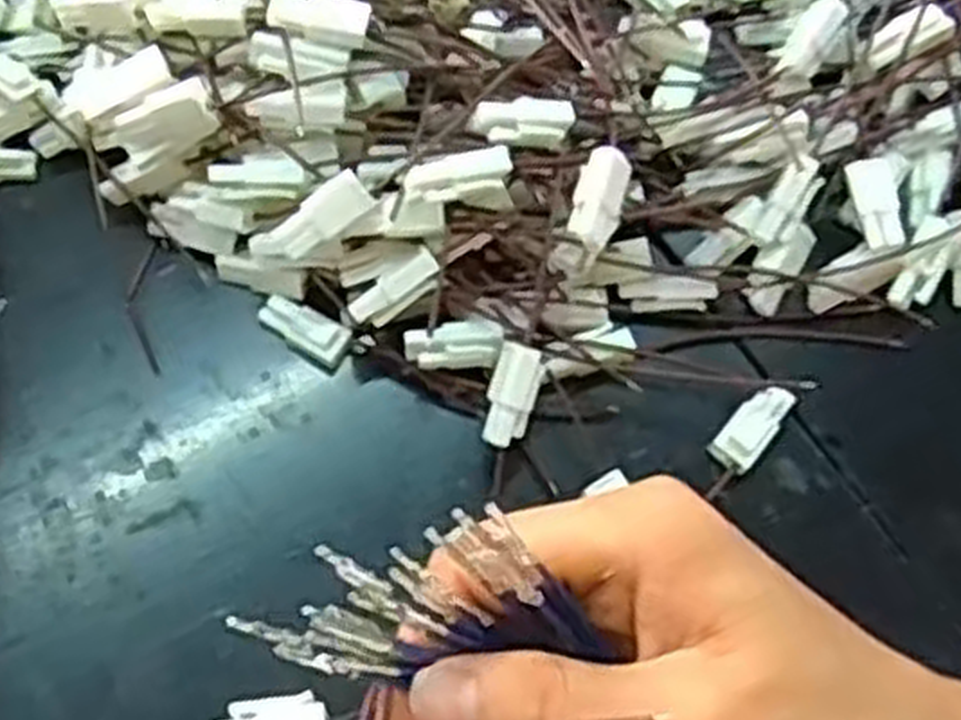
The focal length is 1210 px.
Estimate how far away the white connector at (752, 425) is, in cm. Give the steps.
Endpoints: (786, 388), (724, 468)
Real span ~ 2.6 cm
Apparent span = sqrt((786 - 724)**2 + (468 - 388)**2) = 101 px
Distance = focal length * real span / apparent span = 1210 * 2.6 / 101 = 31.1 cm
